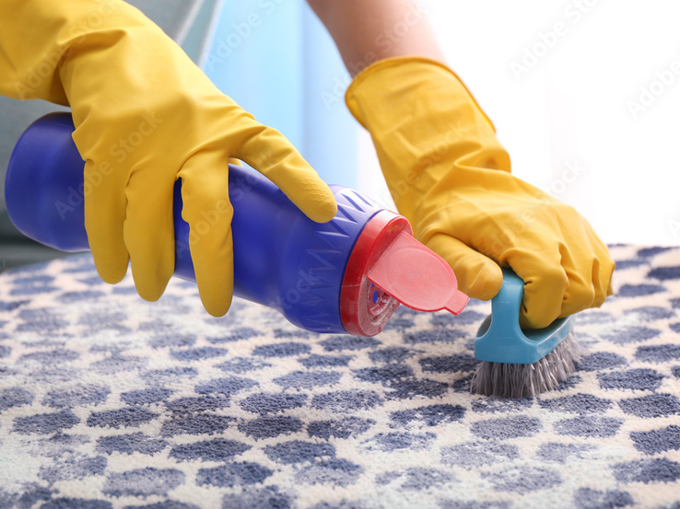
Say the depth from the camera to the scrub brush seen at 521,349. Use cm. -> 68.5 centimeters.
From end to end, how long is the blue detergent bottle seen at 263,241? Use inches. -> 10.5 inches.
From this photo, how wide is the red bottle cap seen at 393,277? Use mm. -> 60 millimeters.
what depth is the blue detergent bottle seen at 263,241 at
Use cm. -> 63.6 centimeters.
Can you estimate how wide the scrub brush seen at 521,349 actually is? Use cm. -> 6.8 centimeters.
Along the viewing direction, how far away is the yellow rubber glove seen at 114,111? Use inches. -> 25.9 inches.
